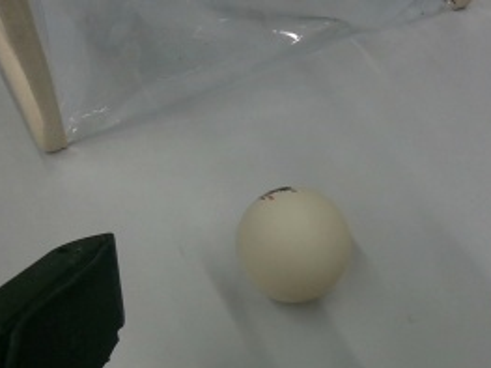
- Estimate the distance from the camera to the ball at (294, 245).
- roughly 12.5 cm
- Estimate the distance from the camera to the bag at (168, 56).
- roughly 20.8 cm
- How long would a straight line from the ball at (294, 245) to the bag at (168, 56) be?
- roughly 13.9 cm
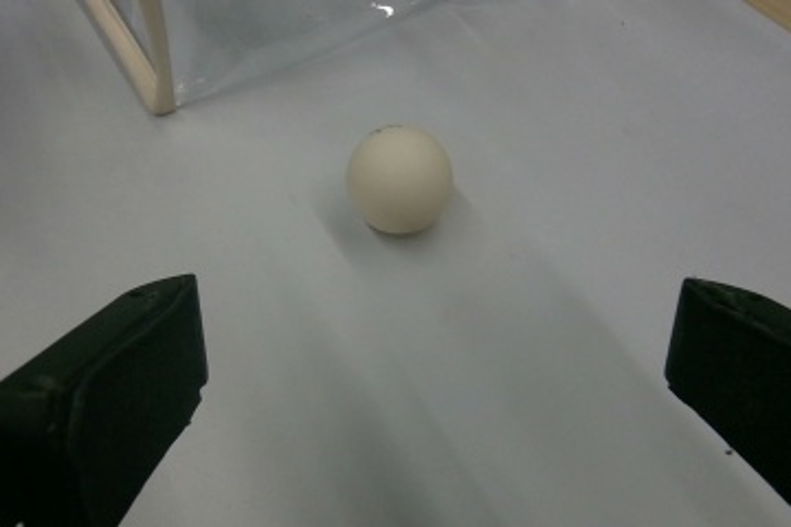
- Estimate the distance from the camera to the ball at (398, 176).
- roughly 16.2 cm
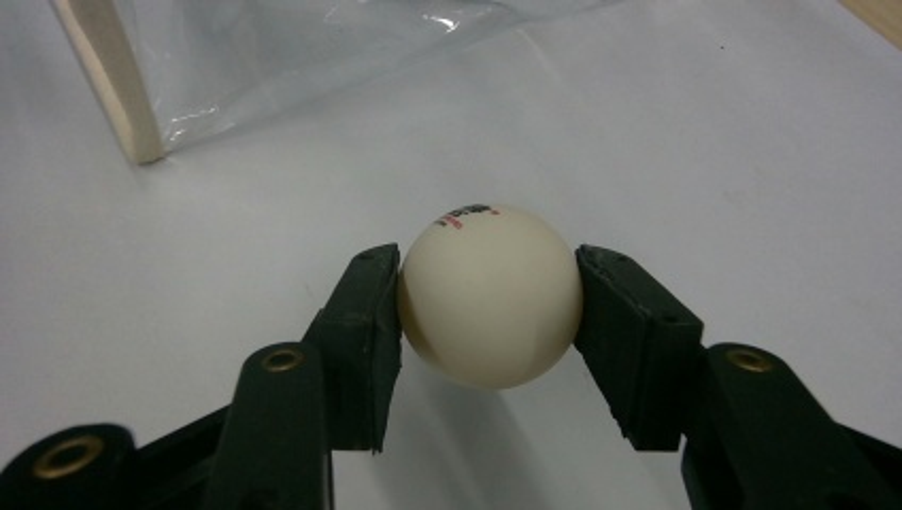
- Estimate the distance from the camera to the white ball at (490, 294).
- roughly 7.2 cm
